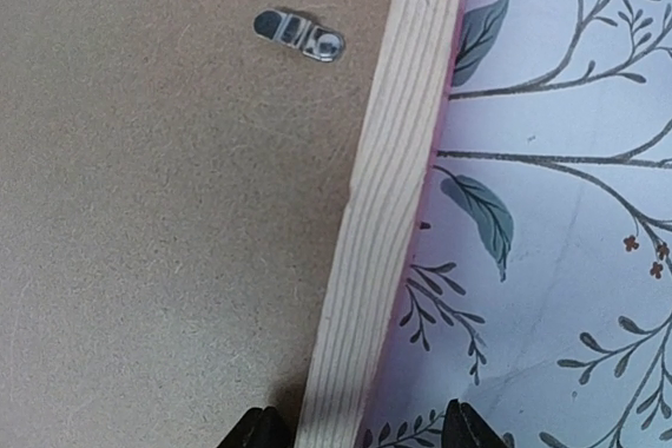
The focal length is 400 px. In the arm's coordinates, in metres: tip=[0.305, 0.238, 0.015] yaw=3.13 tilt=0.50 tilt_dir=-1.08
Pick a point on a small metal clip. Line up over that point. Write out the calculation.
Small metal clip: pixel (289, 30)
Spot straight below the gripper: (359, 424)
Error right in the picture: about -0.016 m
Error up in the picture: about 0.101 m
Picture right, in the arm's axes = (cos(yaw), sin(yaw)) = (cos(3.13), sin(3.13)) = (-1.000, 0.012)
Picture up, in the arm's axes = (-sin(yaw), cos(yaw)) = (-0.012, -1.000)
Move = error right * picture right + error up * picture up = -0.016 * (-1.000, 0.012) + 0.101 * (-0.012, -1.000) = (0.015, -0.101) m
Target = tip + move = (0.305, 0.238) + (0.015, -0.101) = (0.320, 0.137) m
Distance to move = sqrt(0.015^2 + (-0.101)^2) = 0.102 m
Lined up before the move (within 0.02 m)? 0.102 >= 0.02, so no
